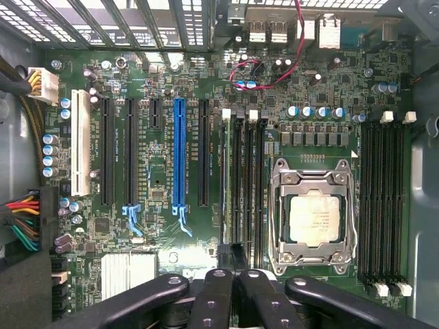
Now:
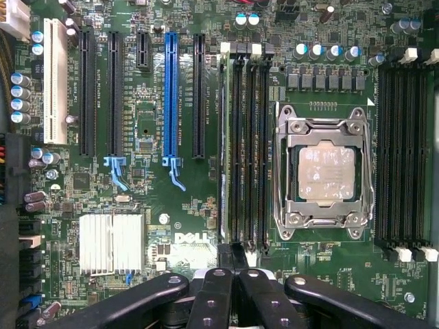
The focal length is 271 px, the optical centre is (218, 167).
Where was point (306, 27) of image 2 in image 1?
[297, 89]
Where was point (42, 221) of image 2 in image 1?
[69, 259]
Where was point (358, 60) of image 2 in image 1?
[343, 118]
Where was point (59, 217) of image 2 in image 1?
[83, 256]
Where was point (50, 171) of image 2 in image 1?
[75, 217]
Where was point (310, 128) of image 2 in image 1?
[300, 179]
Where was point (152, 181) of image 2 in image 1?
[163, 225]
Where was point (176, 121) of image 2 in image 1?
[184, 173]
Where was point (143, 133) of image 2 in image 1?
[155, 183]
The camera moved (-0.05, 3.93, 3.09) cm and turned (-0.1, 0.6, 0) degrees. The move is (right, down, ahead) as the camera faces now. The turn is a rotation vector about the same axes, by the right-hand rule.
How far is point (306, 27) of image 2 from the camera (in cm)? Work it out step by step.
Match in image 1: (297, 89)
Lens distortion: small
Corrected for the turn = (297, 89) rotated by (0.1, -0.6, 0) degrees = (294, 89)
Parallax in y = 89 - 27 = 62 px
Pixels from centre = 89 - 167 = -78 px
Depth = (focal length * move down - pixels from centre * move ahead) / parallax = (271 * 3.93 - (-78) * 3.09) / 62 = (1065.03 - (-241.02)) / 62 = 1306.05 / 62 = 21.1 cm
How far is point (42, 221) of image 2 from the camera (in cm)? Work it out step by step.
Match in image 1: (69, 259)
Lens distortion: small
Corrected for the turn = (69, 259) rotated by (0.1, -0.6, 0) degrees = (65, 259)
Parallax in y = 259 - 221 = 38 px
Pixels from centre = 259 - 167 = 92 px
Depth = (focal length * move down - pixels from centre * move ahead) / parallax = (271 * 3.93 - 92 * 3.09) / 38 = (1065.03 - 284.28) / 38 = 780.75 / 38 = 20.5 cm
